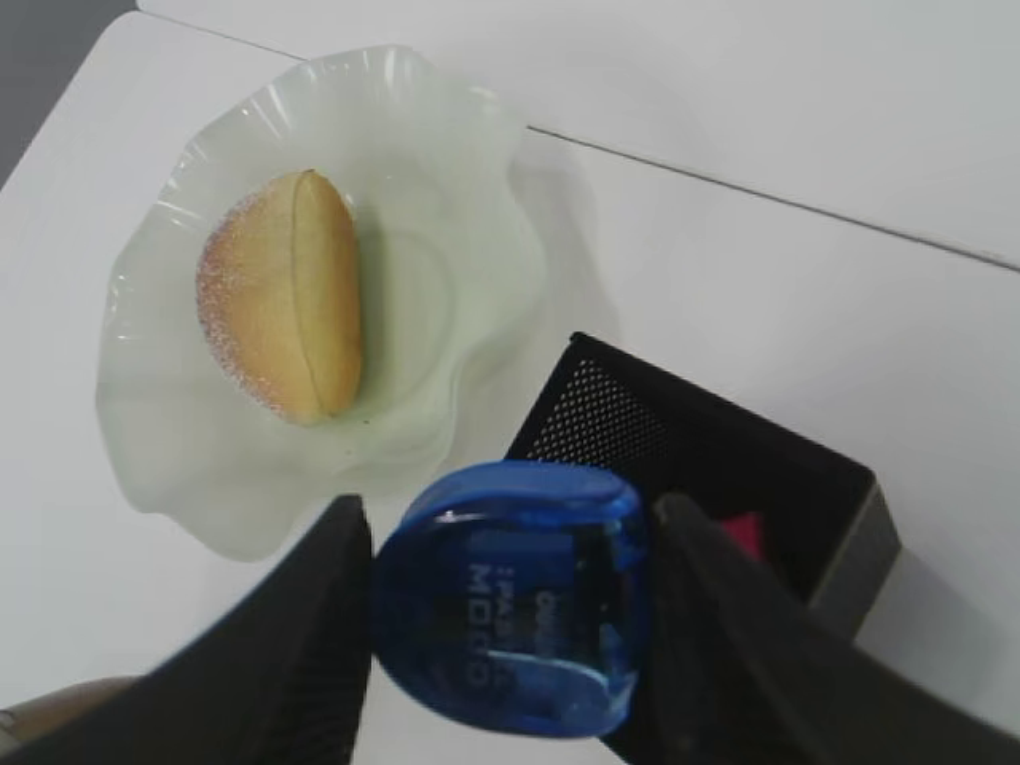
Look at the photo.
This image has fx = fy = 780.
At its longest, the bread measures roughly 0.106 m.
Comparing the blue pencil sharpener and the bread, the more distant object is the bread.
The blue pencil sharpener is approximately 0.037 m in width.
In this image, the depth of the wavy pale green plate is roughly 0.340 m.
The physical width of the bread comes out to 0.065 m.
